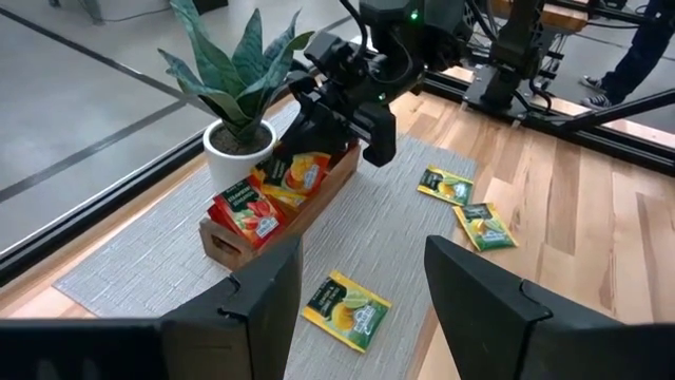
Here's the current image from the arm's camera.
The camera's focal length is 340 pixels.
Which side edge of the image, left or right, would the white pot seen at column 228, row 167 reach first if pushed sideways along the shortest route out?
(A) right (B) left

(B) left

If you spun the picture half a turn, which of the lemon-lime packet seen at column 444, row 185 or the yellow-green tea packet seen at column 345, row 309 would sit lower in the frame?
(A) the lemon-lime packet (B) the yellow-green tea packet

(A) the lemon-lime packet

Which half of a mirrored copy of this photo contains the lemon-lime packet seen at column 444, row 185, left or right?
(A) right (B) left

(B) left

